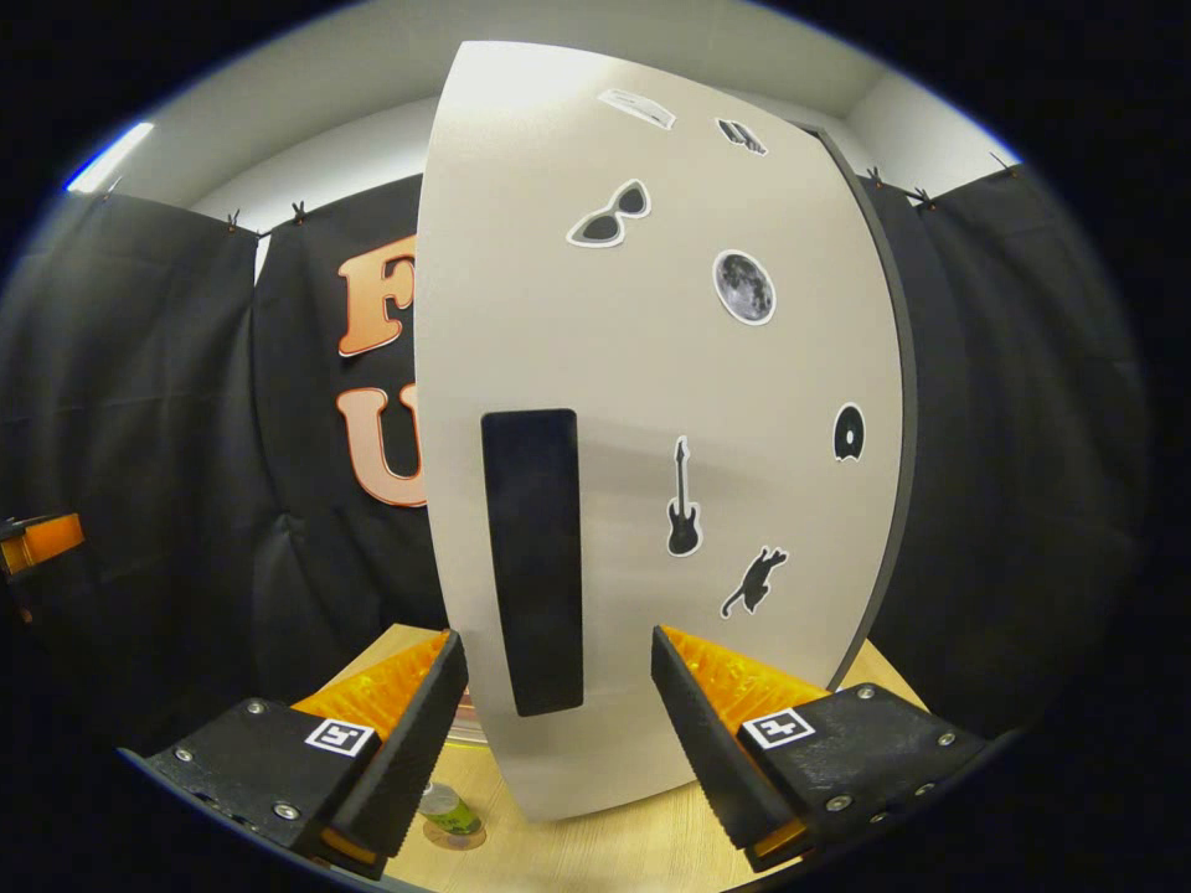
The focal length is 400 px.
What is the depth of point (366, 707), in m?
0.082
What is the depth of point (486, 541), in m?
0.151
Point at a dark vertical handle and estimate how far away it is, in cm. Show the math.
Position in the image: (529, 438)
Endpoints: (494, 565), (580, 560)
Apparent size = √((580 − 494)² + (565 − 560)²) = 86 px
True size ≈ 3.4 cm
Distance from the camera = focal length × true size ÷ apparent size = 400 × 3.4 ÷ 86 = 15.8 cm
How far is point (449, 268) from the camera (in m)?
0.136
